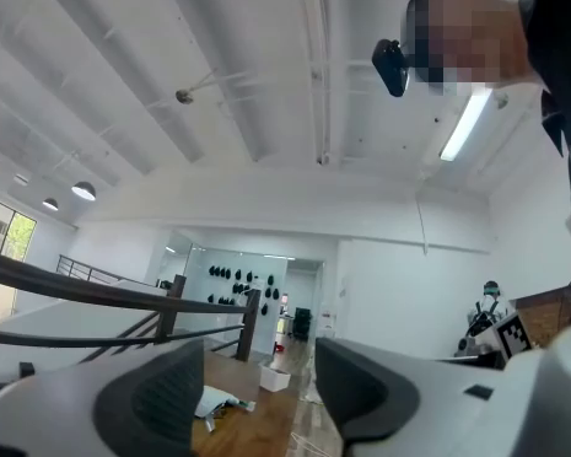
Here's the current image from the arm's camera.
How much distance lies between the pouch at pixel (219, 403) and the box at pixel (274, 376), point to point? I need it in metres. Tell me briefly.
Straight line: 0.32 meters.
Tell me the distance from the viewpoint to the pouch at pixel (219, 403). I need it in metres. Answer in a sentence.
Its depth is about 0.36 meters.
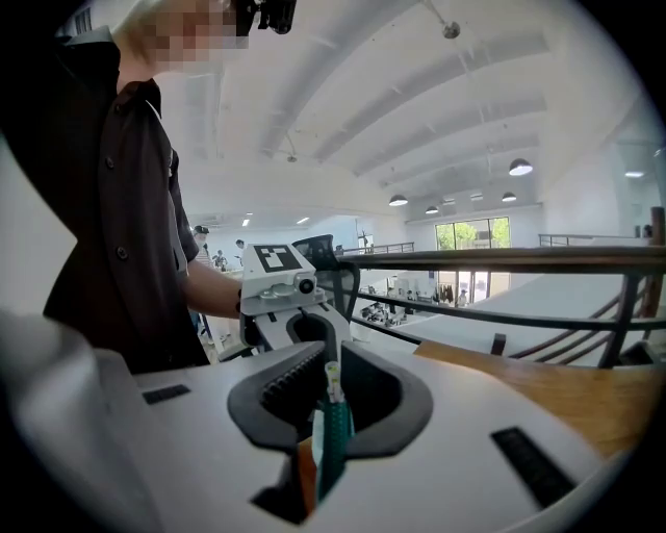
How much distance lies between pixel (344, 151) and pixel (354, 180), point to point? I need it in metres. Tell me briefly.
Straight line: 1.40 meters.
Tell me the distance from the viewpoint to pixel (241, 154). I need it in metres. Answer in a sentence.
Its depth is about 3.10 meters.
